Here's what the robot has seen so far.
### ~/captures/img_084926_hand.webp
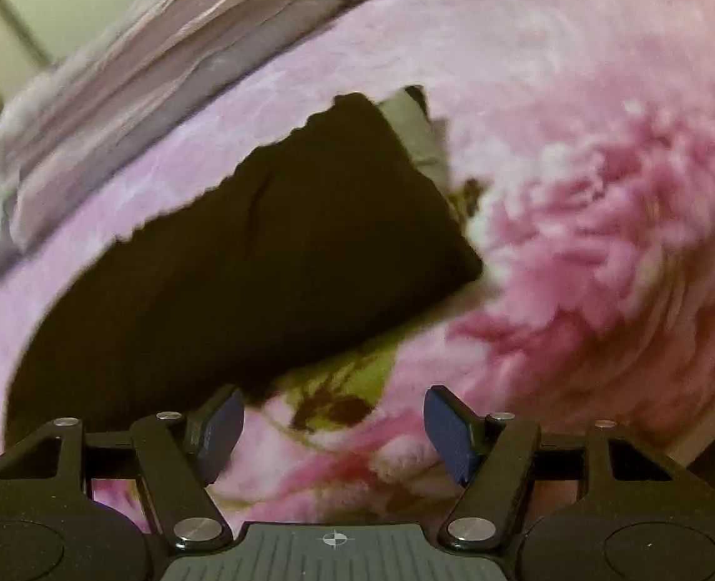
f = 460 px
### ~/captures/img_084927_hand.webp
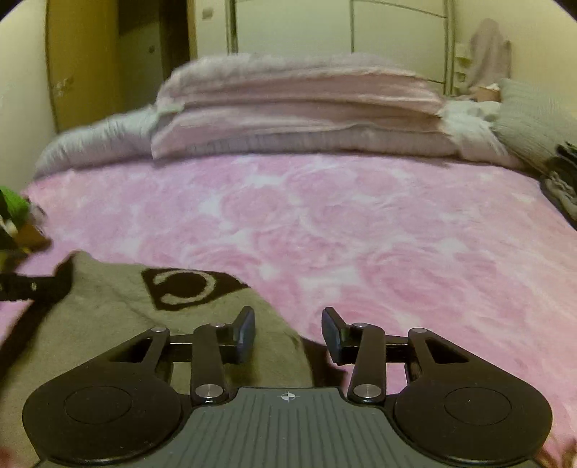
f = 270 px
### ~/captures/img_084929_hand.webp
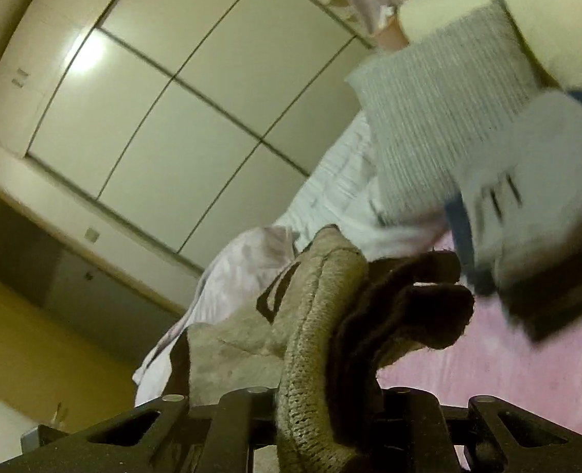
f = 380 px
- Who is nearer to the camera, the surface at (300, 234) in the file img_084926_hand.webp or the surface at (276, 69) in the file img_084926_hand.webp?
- The surface at (300, 234) in the file img_084926_hand.webp.
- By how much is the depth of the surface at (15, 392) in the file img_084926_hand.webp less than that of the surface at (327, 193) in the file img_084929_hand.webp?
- 78.6 cm.
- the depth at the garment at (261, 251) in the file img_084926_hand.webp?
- 27.4 cm.
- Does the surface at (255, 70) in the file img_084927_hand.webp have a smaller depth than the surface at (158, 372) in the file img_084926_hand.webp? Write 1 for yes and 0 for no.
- 0
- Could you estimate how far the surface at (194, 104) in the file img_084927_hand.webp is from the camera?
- 57.3 cm.
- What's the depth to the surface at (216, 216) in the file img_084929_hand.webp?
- 235.8 cm.
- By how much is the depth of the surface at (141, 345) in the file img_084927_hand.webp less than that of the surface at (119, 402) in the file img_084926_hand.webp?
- 17.9 cm.
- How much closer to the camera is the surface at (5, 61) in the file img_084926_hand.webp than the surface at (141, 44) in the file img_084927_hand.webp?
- 49.4 cm.
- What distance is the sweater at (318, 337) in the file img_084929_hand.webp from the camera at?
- 9.0 cm.
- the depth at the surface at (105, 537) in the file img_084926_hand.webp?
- 5.0 cm.
